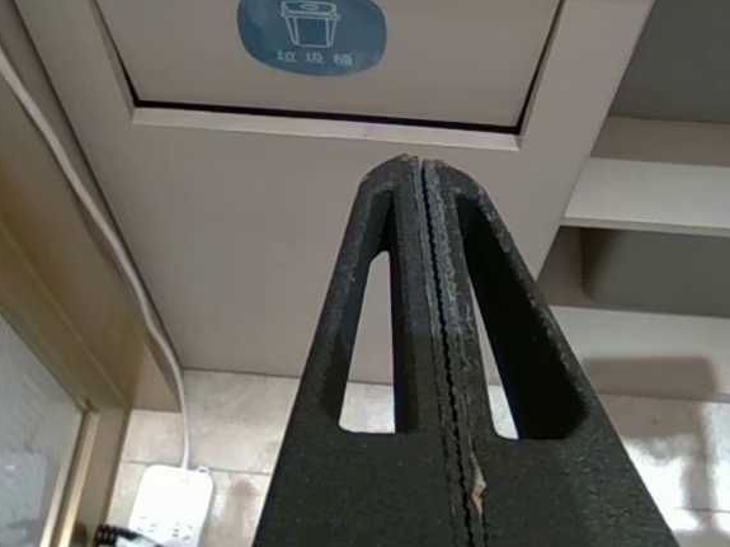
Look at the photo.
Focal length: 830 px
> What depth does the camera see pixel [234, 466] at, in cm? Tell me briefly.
Pixel [234, 466] sits about 110.8 centimetres away.
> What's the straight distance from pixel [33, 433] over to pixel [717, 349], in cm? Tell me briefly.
Estimated: 86.7 centimetres.
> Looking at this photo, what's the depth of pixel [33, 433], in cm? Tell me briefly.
That's 87.7 centimetres.
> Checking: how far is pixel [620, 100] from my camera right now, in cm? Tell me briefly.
Approximately 77.5 centimetres.
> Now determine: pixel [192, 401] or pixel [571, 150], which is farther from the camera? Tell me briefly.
Pixel [192, 401] lies farther out.
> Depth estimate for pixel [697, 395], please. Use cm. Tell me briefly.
I'd estimate 113.1 centimetres.
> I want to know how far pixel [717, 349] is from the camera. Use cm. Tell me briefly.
114.6 centimetres.
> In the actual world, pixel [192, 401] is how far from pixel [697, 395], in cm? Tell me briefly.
About 67.7 centimetres.
